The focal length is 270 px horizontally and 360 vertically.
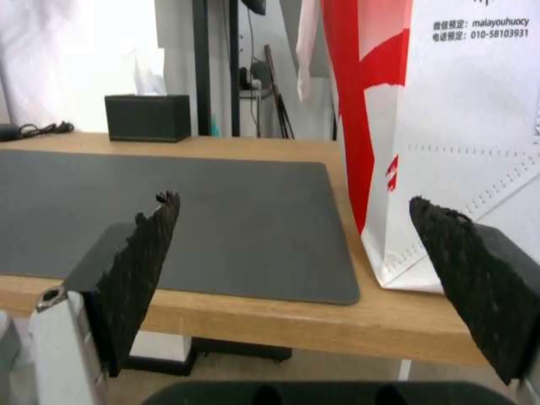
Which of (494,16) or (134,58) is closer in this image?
(494,16)

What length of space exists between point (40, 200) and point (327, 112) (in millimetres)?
2792

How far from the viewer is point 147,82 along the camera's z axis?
2.588ft

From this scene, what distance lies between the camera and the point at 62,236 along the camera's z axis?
34.2 cm

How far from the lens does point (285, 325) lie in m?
0.23

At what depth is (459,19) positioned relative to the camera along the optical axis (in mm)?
189

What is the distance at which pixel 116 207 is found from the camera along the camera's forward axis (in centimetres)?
41.2

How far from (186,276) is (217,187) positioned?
22.9 cm

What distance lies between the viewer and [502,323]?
7.9 cm

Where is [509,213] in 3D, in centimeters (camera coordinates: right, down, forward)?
(17.8, 0.4, 20.5)

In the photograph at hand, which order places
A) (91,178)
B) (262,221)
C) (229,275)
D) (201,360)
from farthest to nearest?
(201,360) → (91,178) → (262,221) → (229,275)

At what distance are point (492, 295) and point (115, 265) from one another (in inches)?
4.41

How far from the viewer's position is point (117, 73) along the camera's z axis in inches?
34.01

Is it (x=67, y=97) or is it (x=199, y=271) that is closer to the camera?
(x=199, y=271)

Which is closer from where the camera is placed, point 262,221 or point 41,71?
point 262,221

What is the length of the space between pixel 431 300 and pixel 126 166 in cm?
57.2

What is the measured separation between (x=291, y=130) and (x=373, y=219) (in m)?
2.78

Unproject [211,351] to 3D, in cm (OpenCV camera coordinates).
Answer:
(-28.1, 50.0, 124.8)

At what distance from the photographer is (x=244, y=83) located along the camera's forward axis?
2.06 metres

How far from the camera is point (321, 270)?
0.939ft

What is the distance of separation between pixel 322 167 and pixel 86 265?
542mm

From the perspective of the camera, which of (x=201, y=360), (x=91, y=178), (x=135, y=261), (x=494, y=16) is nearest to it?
(x=135, y=261)

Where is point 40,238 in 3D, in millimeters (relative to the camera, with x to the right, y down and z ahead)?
(-288, 31, 336)
